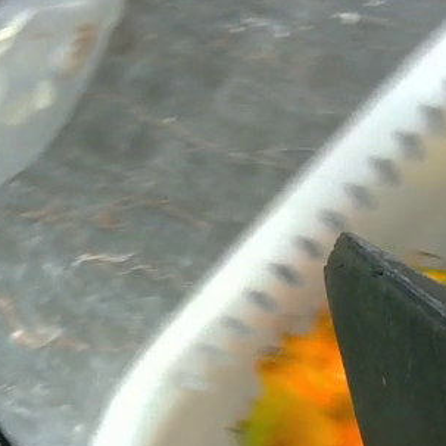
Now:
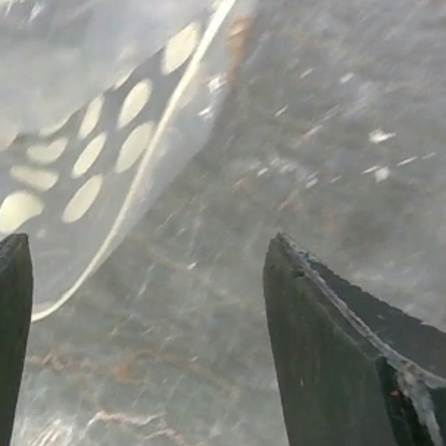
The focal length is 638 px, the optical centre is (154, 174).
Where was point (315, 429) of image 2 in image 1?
on the gripper
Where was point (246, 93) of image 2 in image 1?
out of view
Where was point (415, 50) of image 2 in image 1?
out of view
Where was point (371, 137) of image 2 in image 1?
out of view
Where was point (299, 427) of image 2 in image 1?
on the gripper
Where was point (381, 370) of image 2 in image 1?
on the gripper
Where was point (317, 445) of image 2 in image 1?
on the gripper
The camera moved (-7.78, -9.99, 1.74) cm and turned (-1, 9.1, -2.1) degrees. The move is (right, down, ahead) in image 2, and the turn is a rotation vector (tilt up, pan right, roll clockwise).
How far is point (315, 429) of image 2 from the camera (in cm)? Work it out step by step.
Same point in image 1: it moves with the camera, so can't triangulate
Depth ~ 10.3 cm
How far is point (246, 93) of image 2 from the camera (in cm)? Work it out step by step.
Same point in image 1: out of view, so can't triangulate
Depth ~ 42.7 cm
